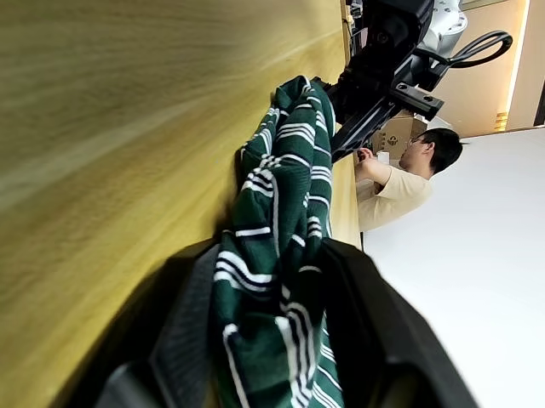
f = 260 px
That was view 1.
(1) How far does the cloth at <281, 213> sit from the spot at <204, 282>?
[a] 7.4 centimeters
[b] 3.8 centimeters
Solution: [b]
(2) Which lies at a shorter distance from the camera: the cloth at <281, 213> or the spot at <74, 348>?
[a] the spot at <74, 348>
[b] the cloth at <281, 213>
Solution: [a]
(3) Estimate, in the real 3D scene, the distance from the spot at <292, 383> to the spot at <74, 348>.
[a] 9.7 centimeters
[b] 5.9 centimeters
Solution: [b]
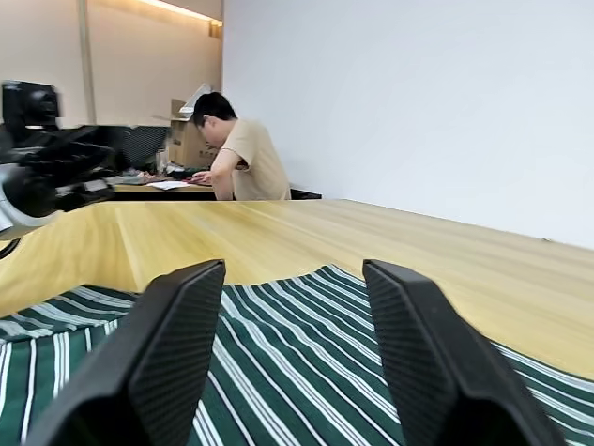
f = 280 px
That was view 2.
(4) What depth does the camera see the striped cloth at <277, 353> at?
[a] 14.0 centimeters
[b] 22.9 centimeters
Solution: [b]
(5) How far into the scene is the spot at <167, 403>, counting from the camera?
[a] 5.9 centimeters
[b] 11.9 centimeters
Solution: [a]
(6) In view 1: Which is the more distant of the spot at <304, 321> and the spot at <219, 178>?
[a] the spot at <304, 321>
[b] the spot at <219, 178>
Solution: [b]
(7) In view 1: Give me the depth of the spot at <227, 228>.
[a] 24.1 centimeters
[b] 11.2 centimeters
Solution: [b]
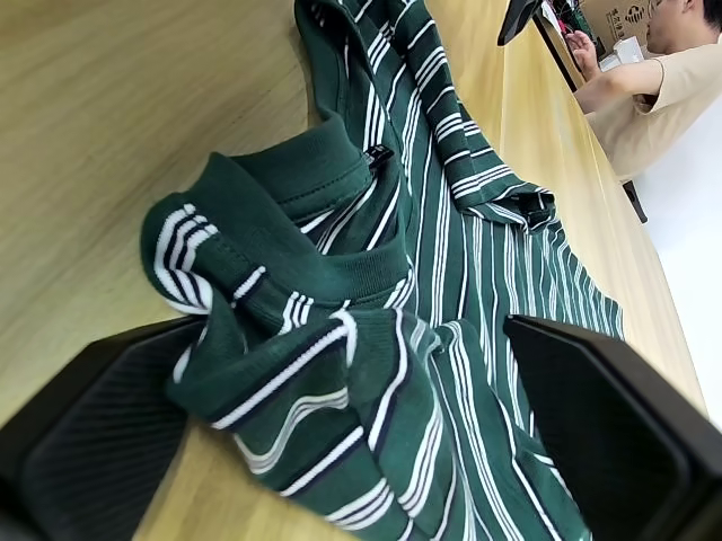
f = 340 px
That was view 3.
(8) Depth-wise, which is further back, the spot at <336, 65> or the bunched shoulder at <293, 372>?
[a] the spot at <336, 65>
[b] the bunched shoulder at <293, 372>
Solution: [a]
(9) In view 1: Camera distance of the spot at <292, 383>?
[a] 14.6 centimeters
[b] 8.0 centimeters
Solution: [b]
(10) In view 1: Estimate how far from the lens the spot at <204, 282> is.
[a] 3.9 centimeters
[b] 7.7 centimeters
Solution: [b]
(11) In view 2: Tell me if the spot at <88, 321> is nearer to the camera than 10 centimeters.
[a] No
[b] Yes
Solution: [a]
